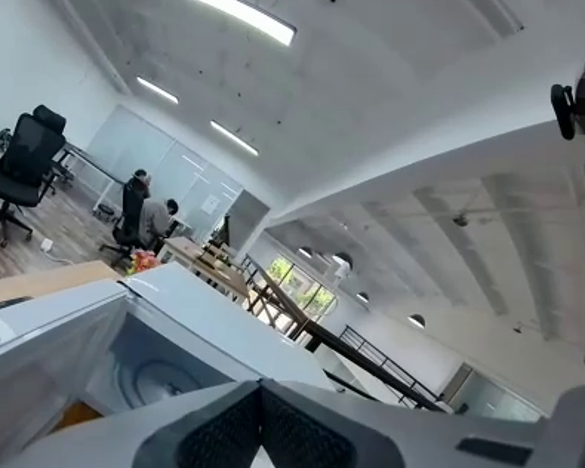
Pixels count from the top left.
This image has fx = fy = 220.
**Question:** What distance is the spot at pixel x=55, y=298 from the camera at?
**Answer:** Somewhere near 11.7 centimeters.

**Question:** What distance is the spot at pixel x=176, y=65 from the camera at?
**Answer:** Somewhere near 394.6 centimeters.

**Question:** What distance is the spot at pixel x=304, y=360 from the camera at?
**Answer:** Somewhere near 45.2 centimeters.

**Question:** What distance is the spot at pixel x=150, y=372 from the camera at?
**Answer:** Somewhere near 34.9 centimeters.

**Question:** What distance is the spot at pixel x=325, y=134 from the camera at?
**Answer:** Somewhere near 380.7 centimeters.

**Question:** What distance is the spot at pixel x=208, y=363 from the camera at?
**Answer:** Somewhere near 25.2 centimeters.

